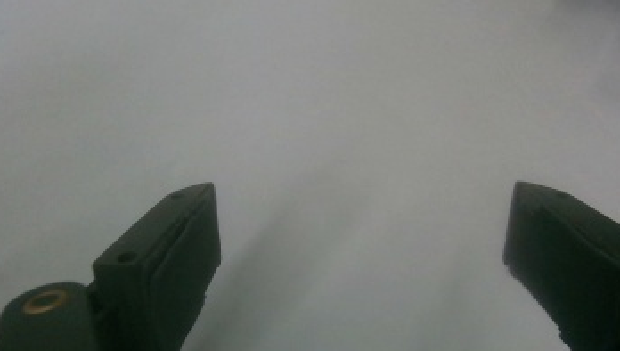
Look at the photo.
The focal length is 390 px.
Query: What's the camera depth reading for the spot at pixel (357, 227)? A rough figure will do.
Result: approximately 15 centimetres
Query: How far into the scene is the spot at pixel (68, 264), counting from the camera? A rough figure will do.
Result: approximately 13 centimetres
Query: What is the Euclidean distance between the spot at pixel (471, 107) and the spot at pixel (189, 27)? A rough figure will do.
Result: approximately 14 centimetres
Query: By how much does the camera's distance to the spot at pixel (211, 303) exceed its distance to the spot at pixel (579, 225)? A rough figure will do.
Result: approximately 6 centimetres
Query: What's the distance from my viewpoint to the spot at pixel (471, 107)? A rough figure will do.
Result: approximately 19 centimetres
Query: What is the depth value of the spot at pixel (453, 182)? A rough figure will do.
Result: approximately 17 centimetres
Query: From the spot at pixel (357, 227), how far is the spot at pixel (579, 225)? A rough figure will do.
Result: approximately 9 centimetres
